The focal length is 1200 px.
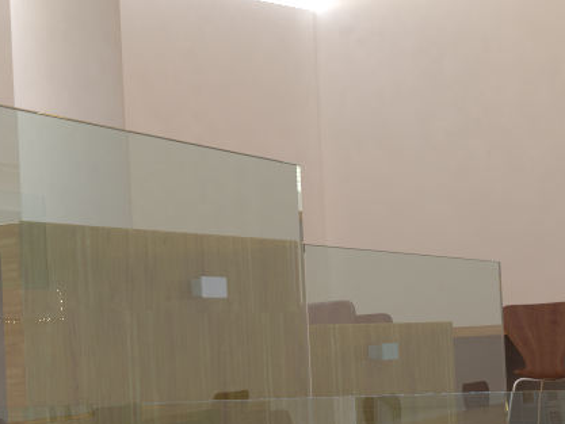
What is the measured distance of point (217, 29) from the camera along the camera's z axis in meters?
8.46

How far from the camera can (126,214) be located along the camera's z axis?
2065 millimetres

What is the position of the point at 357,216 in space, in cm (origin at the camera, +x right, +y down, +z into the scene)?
(56, 3, 909)

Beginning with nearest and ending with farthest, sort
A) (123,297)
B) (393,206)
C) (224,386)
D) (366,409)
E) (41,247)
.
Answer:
(41,247) → (123,297) → (224,386) → (366,409) → (393,206)

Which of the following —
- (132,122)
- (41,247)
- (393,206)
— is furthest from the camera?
(393,206)

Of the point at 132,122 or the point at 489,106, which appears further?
the point at 489,106

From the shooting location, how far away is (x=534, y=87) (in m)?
8.29

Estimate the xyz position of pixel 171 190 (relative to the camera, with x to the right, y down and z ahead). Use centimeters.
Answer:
(-20, -4, 218)

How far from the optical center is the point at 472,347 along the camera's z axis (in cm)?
324

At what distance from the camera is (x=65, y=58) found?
472 cm

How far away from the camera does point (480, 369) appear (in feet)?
10.8

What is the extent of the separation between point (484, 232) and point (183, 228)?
6.45m

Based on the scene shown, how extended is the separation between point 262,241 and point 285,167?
19 centimetres

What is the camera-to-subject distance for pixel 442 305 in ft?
10.2

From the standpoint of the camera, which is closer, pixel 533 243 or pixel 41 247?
pixel 41 247

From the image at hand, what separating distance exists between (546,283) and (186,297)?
6.28m

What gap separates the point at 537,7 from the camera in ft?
27.3

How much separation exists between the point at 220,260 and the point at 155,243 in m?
0.20

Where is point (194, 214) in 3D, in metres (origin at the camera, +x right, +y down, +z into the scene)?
(-0.16, 0.01, 2.23)

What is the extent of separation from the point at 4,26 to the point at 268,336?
4.94 meters

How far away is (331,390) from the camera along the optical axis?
102 inches

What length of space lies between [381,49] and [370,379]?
6.53 metres

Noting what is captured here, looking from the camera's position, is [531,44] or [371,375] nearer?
[371,375]
